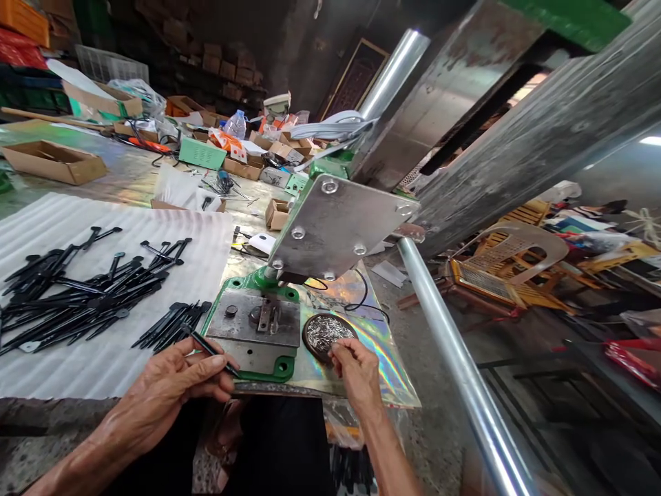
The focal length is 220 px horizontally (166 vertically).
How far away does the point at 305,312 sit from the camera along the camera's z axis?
46.8cm

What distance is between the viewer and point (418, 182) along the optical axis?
1802mm

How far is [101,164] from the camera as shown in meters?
0.49

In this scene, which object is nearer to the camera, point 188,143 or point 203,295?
point 203,295

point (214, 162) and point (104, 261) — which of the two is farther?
point (214, 162)

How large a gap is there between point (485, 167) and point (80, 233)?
1667mm

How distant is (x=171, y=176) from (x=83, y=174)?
0.25 m

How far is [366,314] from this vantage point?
0.55 metres

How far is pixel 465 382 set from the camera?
0.466ft

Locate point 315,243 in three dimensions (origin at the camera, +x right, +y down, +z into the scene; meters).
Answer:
(-0.014, -0.005, 0.188)

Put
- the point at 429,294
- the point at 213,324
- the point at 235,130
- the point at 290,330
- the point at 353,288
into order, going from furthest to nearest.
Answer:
1. the point at 235,130
2. the point at 353,288
3. the point at 290,330
4. the point at 213,324
5. the point at 429,294

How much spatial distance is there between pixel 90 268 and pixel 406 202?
1.688 ft

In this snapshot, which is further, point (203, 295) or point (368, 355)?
point (203, 295)

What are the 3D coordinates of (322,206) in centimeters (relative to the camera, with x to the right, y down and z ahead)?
(-0.6, -3.9, 15.6)

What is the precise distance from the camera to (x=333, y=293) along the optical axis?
22.07 inches

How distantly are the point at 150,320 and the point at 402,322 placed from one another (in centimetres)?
142.2

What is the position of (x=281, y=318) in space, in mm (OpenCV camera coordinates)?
(-87, 167, 375)

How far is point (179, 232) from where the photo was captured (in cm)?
47.4

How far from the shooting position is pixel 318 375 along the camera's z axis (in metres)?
0.37

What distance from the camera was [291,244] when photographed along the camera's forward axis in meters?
0.19

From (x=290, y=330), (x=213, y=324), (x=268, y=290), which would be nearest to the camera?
(x=213, y=324)

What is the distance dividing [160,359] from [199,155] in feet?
3.02

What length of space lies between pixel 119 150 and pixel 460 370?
1.13m
